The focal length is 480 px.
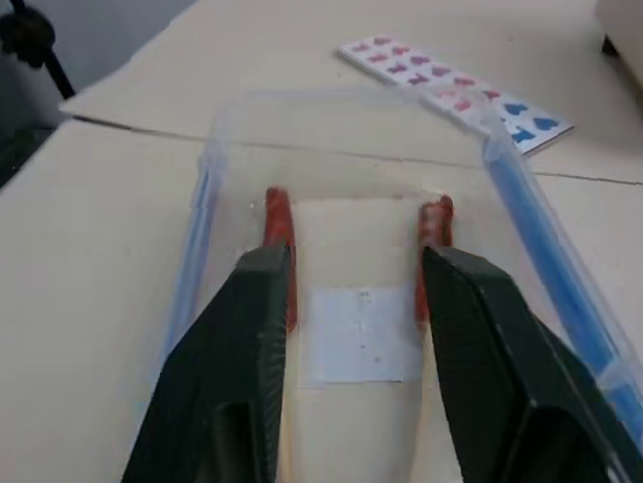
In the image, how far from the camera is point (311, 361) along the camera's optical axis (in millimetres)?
198

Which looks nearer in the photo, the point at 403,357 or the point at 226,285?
the point at 226,285

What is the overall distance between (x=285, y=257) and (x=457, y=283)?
0.03m

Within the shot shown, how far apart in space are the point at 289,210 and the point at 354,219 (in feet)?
0.11

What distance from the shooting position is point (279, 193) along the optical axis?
24.4cm

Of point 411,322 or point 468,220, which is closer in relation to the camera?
point 411,322

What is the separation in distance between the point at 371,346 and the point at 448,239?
62 mm

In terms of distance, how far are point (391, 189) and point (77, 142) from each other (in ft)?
0.74

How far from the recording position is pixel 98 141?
1.080ft

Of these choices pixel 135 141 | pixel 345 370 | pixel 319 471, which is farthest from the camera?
pixel 135 141

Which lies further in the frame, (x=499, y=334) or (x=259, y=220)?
(x=259, y=220)

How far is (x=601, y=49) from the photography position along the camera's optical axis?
0.38 meters

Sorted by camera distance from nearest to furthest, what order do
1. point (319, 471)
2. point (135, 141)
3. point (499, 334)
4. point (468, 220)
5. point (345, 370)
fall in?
point (499, 334), point (319, 471), point (345, 370), point (468, 220), point (135, 141)

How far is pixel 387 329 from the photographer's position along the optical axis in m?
0.20

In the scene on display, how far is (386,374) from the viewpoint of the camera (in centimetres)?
19.0

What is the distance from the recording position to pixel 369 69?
386mm

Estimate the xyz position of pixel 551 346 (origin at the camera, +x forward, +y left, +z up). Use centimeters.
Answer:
(6.4, -3.1, -1.4)

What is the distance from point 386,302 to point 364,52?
0.27 meters

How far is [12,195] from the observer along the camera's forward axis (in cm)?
29.2

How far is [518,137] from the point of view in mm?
298

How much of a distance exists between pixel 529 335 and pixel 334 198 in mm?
197

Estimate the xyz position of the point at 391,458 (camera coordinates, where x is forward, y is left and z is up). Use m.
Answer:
(0.165, -0.024, -0.075)

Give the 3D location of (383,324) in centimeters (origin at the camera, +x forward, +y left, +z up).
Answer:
(20.5, -2.6, -3.6)
